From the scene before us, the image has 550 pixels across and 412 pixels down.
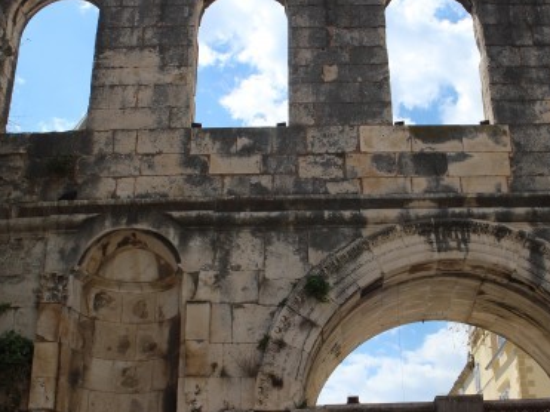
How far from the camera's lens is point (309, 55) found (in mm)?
10216

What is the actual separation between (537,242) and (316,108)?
2.96m

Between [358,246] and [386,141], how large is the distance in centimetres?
141

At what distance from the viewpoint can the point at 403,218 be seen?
9.14m

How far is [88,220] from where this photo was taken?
9.32 meters

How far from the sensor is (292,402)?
27.2 feet

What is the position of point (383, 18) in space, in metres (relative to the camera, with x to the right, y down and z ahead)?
(1.34, -2.31, 10.40)

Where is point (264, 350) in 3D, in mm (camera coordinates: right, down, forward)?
(-106, 1484, 8535)

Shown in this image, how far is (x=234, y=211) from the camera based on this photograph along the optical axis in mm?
9279

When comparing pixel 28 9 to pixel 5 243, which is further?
pixel 28 9

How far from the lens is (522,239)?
29.6ft

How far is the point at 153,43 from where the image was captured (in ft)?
34.1

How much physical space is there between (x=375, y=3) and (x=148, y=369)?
522 cm

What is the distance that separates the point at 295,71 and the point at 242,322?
3.20m

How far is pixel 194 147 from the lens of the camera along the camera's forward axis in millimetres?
9709

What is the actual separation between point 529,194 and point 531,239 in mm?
531

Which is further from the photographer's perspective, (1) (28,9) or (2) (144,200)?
(1) (28,9)

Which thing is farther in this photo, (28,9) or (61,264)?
(28,9)

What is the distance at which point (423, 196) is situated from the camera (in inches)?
364

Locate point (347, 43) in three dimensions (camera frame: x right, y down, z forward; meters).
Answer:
(0.89, -1.97, 10.25)

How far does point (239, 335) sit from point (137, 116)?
299cm
